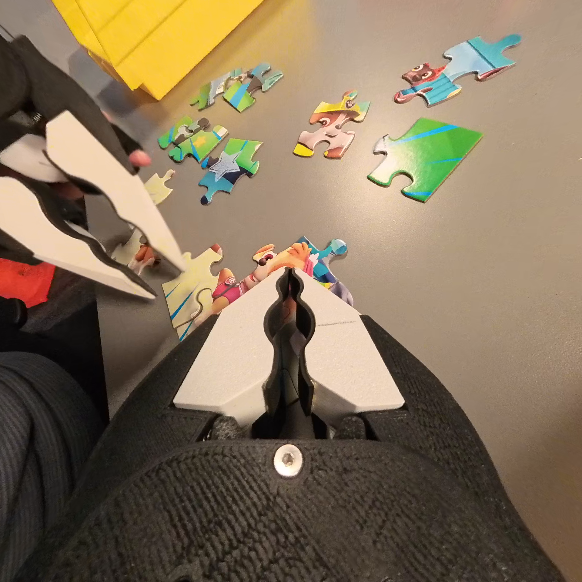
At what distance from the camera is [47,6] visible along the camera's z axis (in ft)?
5.611

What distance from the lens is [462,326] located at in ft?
0.402

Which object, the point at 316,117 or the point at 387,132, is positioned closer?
the point at 387,132

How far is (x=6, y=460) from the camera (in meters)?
0.190

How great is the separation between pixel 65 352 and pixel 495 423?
44.7 centimetres

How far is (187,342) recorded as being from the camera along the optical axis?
0.276 ft

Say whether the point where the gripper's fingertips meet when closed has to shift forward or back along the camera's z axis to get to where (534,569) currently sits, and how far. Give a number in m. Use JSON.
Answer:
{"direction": "back", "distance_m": 0.113}

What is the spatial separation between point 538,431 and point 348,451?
105 millimetres

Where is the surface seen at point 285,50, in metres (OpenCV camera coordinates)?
(-0.006, -0.263, 0.267)

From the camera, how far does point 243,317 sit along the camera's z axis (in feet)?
0.312

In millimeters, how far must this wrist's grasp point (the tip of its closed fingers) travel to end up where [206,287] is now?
72

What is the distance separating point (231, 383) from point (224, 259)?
0.448ft

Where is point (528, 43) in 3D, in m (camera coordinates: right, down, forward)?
(0.163, -0.170, 0.168)

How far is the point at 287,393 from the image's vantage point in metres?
0.139

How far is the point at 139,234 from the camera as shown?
0.777ft

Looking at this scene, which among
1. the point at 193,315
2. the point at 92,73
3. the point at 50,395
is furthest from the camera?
the point at 92,73

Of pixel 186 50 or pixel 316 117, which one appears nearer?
pixel 316 117

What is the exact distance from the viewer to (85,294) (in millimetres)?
1339

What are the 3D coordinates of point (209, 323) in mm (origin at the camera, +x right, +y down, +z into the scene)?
(-31, 12, 92)

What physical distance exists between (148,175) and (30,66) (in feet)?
0.501

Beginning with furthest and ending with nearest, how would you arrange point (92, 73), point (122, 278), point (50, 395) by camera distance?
point (92, 73) → point (50, 395) → point (122, 278)

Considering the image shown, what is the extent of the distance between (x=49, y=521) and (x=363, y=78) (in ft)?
1.467

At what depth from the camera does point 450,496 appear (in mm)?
45

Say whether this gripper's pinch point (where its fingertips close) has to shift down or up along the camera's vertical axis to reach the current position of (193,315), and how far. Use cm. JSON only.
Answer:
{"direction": "down", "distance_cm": 3.2}

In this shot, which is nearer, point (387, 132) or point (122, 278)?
point (122, 278)

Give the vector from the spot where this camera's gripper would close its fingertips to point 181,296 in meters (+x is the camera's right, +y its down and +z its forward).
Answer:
(-0.085, 0.018, 0.037)

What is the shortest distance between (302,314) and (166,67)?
1.263 feet
